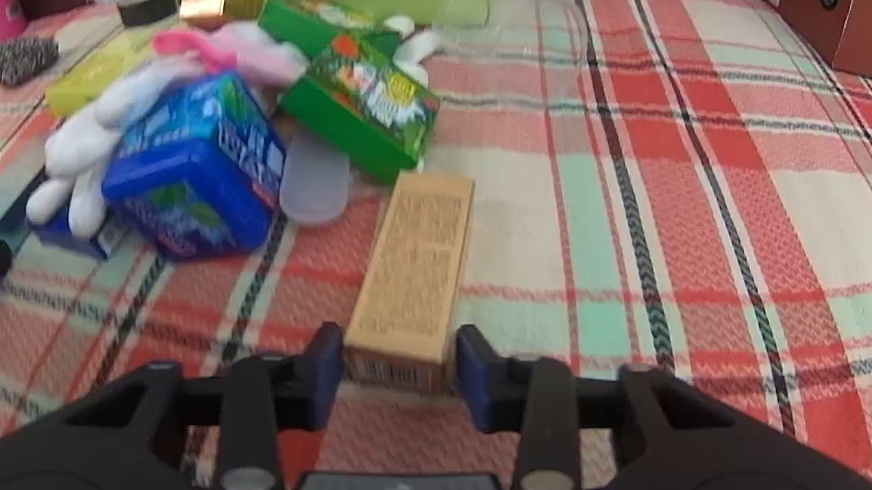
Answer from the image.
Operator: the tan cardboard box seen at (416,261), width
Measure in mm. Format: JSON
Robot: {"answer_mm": 31}
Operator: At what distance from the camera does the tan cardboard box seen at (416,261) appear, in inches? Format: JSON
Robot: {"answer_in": 6.7}
